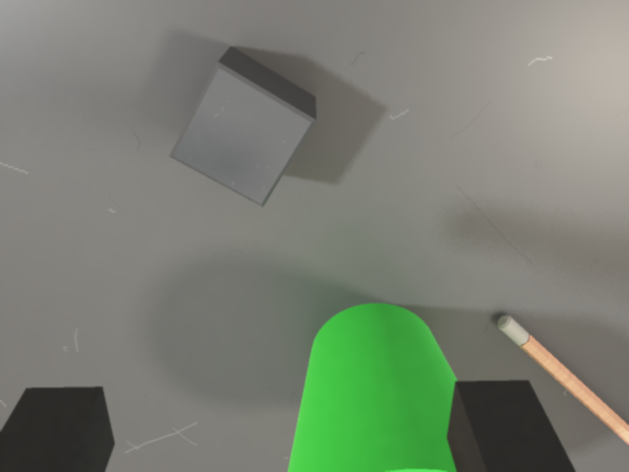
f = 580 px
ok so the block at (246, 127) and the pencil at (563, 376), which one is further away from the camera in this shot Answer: The pencil
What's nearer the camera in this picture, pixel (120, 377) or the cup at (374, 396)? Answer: The cup at (374, 396)
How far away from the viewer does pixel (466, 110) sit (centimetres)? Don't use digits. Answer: Twenty-one centimetres
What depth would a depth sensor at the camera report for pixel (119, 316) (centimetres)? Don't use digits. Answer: Twenty-five centimetres
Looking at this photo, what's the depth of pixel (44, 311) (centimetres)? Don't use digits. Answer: Twenty-five centimetres
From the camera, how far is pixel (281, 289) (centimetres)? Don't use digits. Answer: Twenty-five centimetres
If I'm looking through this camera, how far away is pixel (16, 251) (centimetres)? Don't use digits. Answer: Twenty-four centimetres
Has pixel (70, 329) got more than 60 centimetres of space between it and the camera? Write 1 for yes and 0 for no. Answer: 0
